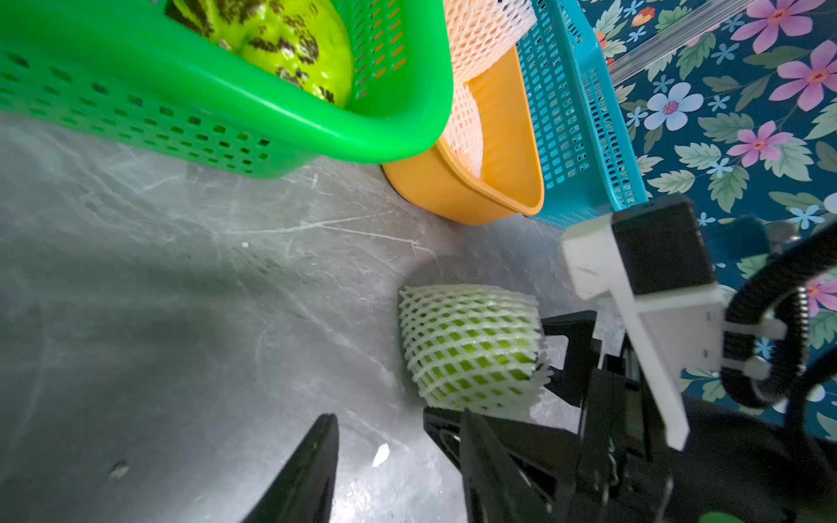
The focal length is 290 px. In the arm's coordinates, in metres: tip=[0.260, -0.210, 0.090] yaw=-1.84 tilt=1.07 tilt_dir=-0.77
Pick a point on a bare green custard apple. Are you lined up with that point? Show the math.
Bare green custard apple: pixel (289, 37)
Spot straight below the gripper: (404, 428)
Error right in the picture ~ -0.058 m
Error up in the picture ~ 0.124 m
Picture right, in the arm's axes = (cos(yaw), sin(yaw)) = (cos(-1.84), sin(-1.84)) = (-0.266, -0.964)
Picture up, in the arm's axes = (-sin(yaw), cos(yaw)) = (0.964, -0.266)
Move = error right * picture right + error up * picture up = -0.058 * (-0.266, -0.964) + 0.124 * (0.964, -0.266) = (0.135, 0.023) m
Goal = tip + move = (0.260, -0.210) + (0.135, 0.023) = (0.395, -0.187) m
Length of the move = sqrt(0.135**2 + 0.023**2) = 0.137 m
Lined up (within 0.02 m)? 0.137 >= 0.02, so no
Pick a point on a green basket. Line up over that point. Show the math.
Green basket: pixel (106, 69)
Spot straight below the gripper: (404, 428)
Error right in the picture ~ -0.091 m
Error up in the picture ~ 0.067 m
Picture right, in the arm's axes = (cos(yaw), sin(yaw)) = (cos(-1.84), sin(-1.84)) = (-0.266, -0.964)
Picture up, in the arm's axes = (-sin(yaw), cos(yaw)) = (0.964, -0.266)
Move = error right * picture right + error up * picture up = -0.091 * (-0.266, -0.964) + 0.067 * (0.964, -0.266) = (0.089, 0.070) m
Goal = tip + move = (0.260, -0.210) + (0.089, 0.070) = (0.349, -0.140) m
Length of the move = sqrt(0.089**2 + 0.070**2) = 0.113 m
Lined up to begin with (within 0.02 m)? 0.113 >= 0.02, so no
